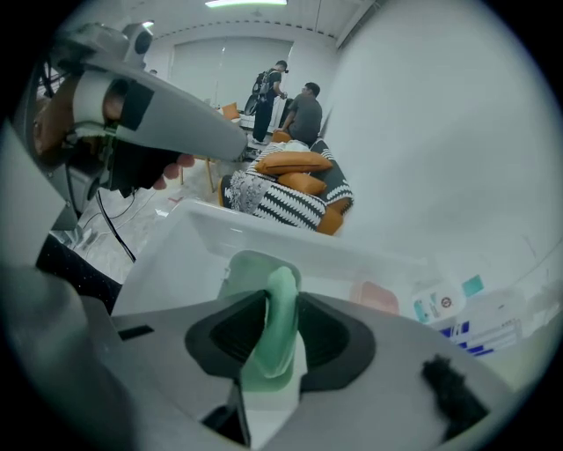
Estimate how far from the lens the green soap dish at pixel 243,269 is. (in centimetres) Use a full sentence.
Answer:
The z-distance from the camera to the green soap dish at pixel 243,269 is 12.7 cm.
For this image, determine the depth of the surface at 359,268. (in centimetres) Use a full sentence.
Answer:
The surface at 359,268 has a depth from the camera of 17.4 cm.
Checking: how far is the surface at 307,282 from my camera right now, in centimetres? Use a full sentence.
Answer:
In this image, the depth of the surface at 307,282 is roughly 15.7 cm.
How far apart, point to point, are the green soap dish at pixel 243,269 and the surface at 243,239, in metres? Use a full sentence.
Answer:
Measured in 3D, the distance from the green soap dish at pixel 243,269 to the surface at 243,239 is 0.039 m.
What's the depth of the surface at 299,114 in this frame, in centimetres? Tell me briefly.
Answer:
The surface at 299,114 sits 138.0 cm from the camera.
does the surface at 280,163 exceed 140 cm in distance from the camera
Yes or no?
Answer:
No.
